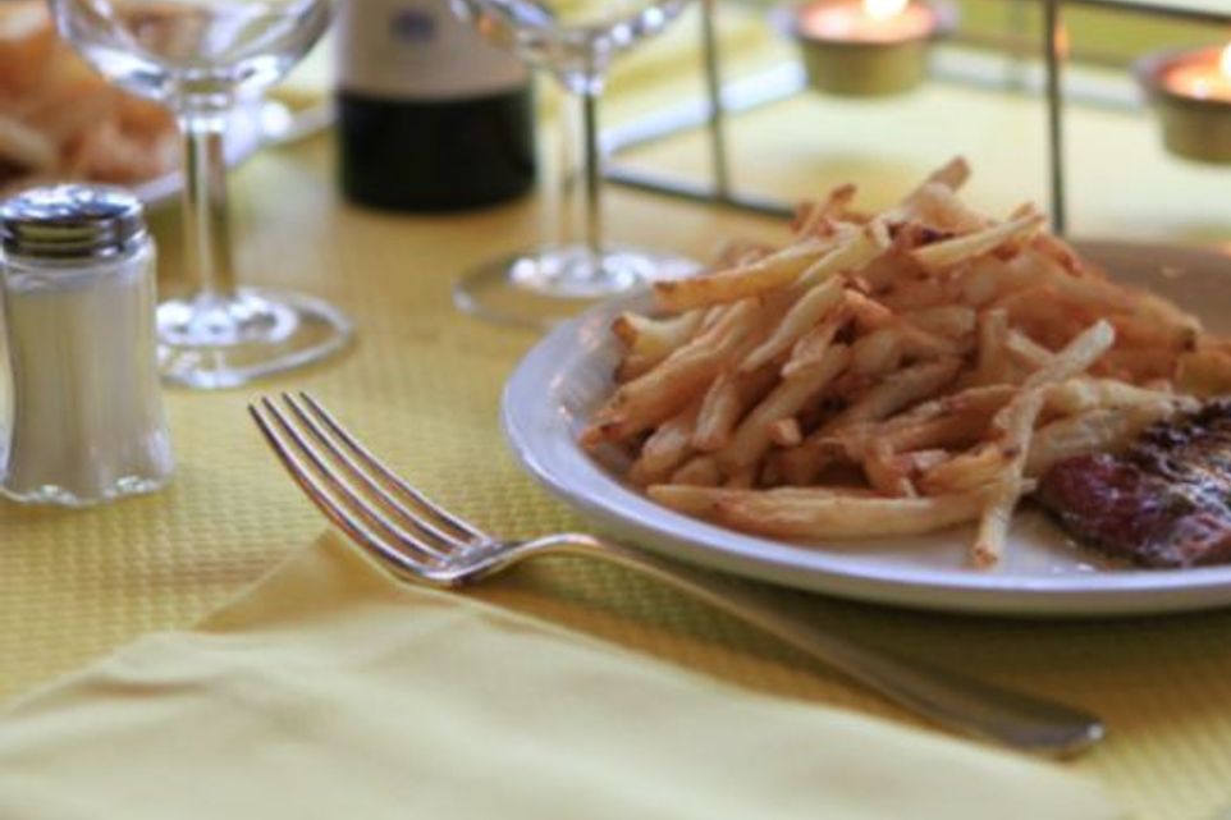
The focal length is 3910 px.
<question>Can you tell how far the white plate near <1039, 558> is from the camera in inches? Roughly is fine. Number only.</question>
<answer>36</answer>
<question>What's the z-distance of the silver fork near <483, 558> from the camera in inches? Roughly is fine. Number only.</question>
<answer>37</answer>
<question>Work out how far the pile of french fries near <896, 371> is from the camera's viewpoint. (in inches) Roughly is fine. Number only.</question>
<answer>38</answer>
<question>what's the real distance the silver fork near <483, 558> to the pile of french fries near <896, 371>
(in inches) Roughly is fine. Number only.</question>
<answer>4</answer>
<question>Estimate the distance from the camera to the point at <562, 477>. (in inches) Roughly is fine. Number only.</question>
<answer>37</answer>
